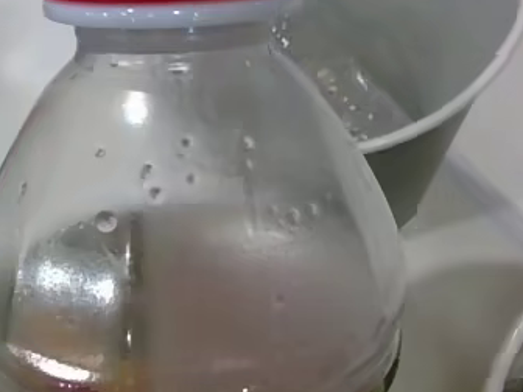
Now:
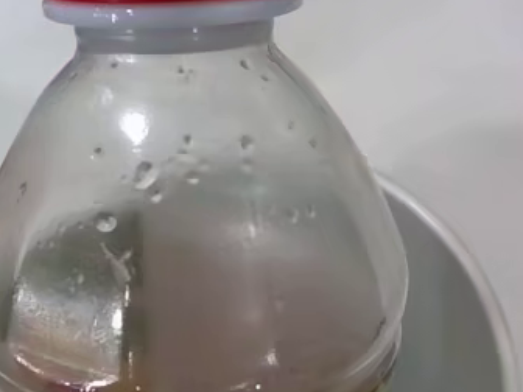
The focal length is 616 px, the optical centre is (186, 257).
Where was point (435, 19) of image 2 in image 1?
out of view
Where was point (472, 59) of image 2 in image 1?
out of view
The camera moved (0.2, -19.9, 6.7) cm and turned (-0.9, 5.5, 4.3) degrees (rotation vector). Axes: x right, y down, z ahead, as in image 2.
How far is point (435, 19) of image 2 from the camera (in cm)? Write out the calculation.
Same point in image 1: out of view, so can't triangulate
Estimated depth ≈ 53.8 cm
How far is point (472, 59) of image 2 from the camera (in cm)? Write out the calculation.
Same point in image 1: out of view, so can't triangulate
Estimated depth ≈ 52.1 cm
